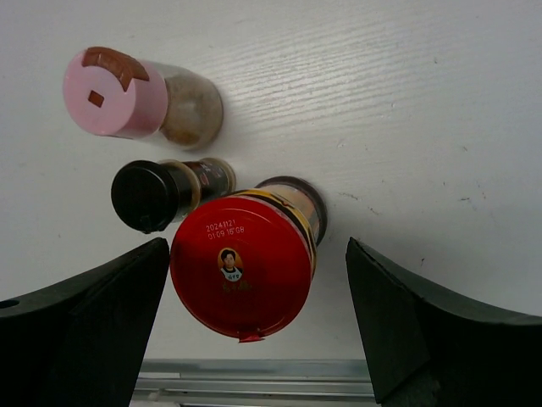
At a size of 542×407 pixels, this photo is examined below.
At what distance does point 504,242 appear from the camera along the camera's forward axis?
243 millimetres

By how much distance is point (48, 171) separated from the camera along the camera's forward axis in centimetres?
32.0

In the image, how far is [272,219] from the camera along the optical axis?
13.9 centimetres

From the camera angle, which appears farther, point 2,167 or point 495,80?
point 2,167

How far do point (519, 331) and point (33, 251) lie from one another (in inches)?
16.10

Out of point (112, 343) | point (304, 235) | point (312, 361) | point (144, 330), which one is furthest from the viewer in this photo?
point (312, 361)

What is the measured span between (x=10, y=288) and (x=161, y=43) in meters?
0.307

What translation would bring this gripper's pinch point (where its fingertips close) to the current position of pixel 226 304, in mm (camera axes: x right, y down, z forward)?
(-14, 27, 0)

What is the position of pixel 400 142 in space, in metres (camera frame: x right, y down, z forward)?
(0.096, -0.050, 0.247)

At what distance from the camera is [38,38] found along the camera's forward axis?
11.70 inches

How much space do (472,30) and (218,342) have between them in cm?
32.2

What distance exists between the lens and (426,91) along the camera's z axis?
0.237 meters

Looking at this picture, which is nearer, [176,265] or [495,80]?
[176,265]

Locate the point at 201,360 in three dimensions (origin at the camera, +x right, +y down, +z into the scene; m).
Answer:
(-0.068, 0.148, 0.322)

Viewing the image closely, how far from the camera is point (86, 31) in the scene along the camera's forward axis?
0.938 ft

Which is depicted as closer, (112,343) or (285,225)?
(112,343)

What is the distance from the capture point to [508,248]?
0.243 m

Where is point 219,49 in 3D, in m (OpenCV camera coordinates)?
(-0.041, -0.127, 0.264)

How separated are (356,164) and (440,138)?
0.062 meters

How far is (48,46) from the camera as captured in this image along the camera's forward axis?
29.6 centimetres

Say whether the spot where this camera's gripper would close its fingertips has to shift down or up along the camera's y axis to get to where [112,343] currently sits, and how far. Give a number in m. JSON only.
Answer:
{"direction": "down", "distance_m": 0.023}

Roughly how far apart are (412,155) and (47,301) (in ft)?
0.786

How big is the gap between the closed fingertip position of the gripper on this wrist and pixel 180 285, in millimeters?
41

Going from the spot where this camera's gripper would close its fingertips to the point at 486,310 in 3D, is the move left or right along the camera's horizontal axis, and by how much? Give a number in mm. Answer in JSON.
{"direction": "right", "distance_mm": 54}

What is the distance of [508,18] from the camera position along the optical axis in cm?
21.9

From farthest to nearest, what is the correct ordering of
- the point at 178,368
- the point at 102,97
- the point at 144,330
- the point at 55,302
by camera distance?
the point at 178,368 → the point at 102,97 → the point at 144,330 → the point at 55,302

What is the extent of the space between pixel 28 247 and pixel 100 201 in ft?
0.349
